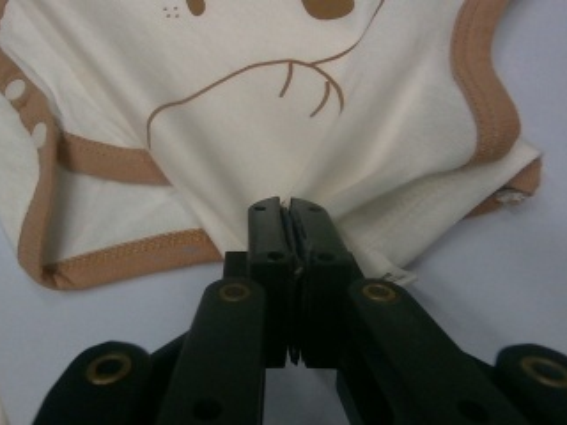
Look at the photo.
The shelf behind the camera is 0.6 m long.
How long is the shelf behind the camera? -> The shelf behind the camera is 0.6 m long.
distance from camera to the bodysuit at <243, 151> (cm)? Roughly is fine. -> 13 cm
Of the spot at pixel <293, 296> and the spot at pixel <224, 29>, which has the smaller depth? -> the spot at pixel <293, 296>
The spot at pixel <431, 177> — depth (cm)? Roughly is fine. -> 12 cm
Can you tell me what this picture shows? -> A black gripper is pinching a cream garment with brown trim and a brown printed design, lying on a pale surface.
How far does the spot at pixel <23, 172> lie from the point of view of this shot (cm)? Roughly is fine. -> 12 cm
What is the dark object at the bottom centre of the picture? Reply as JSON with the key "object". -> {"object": "robot gripper"}
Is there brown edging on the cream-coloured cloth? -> Yes, there is.
